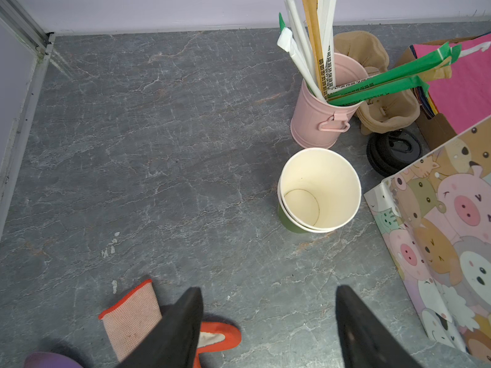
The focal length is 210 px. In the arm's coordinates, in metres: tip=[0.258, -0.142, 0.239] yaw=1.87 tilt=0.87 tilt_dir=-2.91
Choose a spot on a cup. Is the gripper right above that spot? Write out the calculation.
Cup: at (320, 190)
Where the gripper would land: (251, 282)
Error right in the picture: about 0.098 m
Error up in the picture: about 0.116 m
Picture right, in the arm's axes = (cos(yaw), sin(yaw)) = (cos(1.87), sin(1.87)) = (-0.295, 0.956)
Picture up, in the arm's axes = (-sin(yaw), cos(yaw)) = (-0.956, -0.295)
Move = error right * picture right + error up * picture up = 0.098 * (-0.295, 0.956) + 0.116 * (-0.956, -0.295) = (-0.140, 0.059) m
Target = tip + move = (0.258, -0.142) + (-0.140, 0.059) = (0.118, -0.083) m
Length of the move = sqrt((-0.140)^2 + 0.059^2) = 0.152 m
Lined up (within 0.02 m)? 0.152 >= 0.02, so no
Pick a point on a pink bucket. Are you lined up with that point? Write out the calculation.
Pink bucket: at (320, 120)
Where the gripper would land: (251, 282)
Error right in the picture: about 0.096 m
Error up in the picture: about 0.205 m
Picture right, in the arm's axes = (cos(yaw), sin(yaw)) = (cos(1.87), sin(1.87)) = (-0.295, 0.956)
Picture up, in the arm's axes = (-sin(yaw), cos(yaw)) = (-0.956, -0.295)
Move = error right * picture right + error up * picture up = 0.096 * (-0.295, 0.956) + 0.205 * (-0.956, -0.295) = (-0.224, 0.031) m
Target = tip + move = (0.258, -0.142) + (-0.224, 0.031) = (0.034, -0.111) m
Length of the move = sqrt((-0.224)^2 + 0.031^2) = 0.226 m
Lined up (within 0.02 m)? 0.226 >= 0.02, so no
